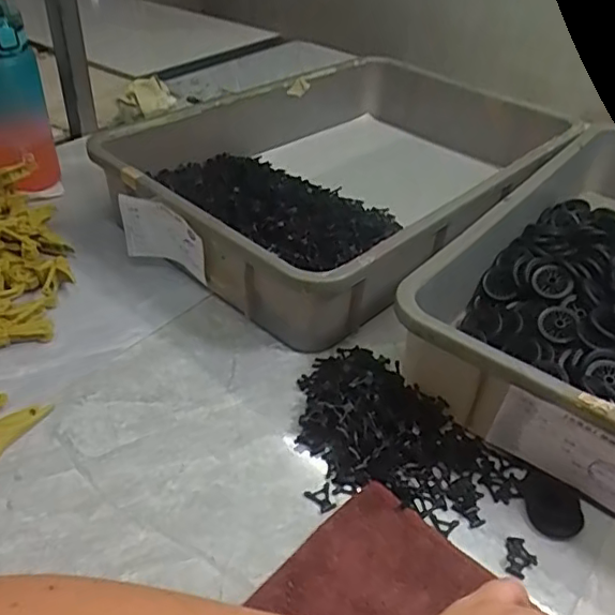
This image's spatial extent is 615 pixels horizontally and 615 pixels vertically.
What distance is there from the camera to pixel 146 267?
645mm

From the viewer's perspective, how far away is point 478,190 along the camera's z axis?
616 mm

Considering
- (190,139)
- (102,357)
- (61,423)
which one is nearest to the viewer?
(61,423)

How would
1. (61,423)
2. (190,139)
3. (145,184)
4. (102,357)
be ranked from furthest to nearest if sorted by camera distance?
(190,139) > (145,184) > (102,357) > (61,423)

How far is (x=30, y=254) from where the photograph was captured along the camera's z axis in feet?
2.091

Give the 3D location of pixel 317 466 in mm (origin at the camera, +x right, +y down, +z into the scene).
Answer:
(8, 120, 458)

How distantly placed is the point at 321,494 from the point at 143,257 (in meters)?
0.334

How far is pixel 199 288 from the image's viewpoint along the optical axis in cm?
62.7

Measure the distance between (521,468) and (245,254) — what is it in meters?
0.284

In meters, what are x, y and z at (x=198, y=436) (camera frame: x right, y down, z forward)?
(-0.086, 0.102, 0.476)

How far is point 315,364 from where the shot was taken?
0.540 metres

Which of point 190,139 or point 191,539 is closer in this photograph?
point 191,539

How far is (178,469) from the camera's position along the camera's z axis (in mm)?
453

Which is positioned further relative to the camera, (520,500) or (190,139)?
(190,139)

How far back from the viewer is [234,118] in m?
0.805

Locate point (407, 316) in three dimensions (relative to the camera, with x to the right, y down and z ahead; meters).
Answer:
(0.075, 0.007, 0.451)

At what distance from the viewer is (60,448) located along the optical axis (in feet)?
1.516

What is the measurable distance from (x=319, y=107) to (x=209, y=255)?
433 mm

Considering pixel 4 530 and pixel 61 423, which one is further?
pixel 61 423

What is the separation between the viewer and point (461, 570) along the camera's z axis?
1.289 feet

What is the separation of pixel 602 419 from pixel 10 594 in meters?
0.349

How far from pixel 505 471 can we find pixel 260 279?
0.257m

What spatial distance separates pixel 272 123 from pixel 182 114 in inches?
6.54
